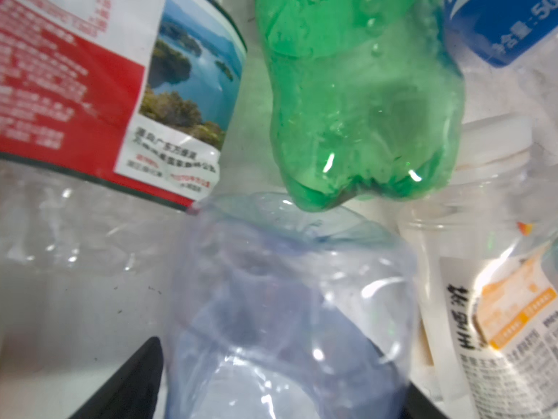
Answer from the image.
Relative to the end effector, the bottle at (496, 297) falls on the right.
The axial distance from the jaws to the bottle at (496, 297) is 0.8 cm.
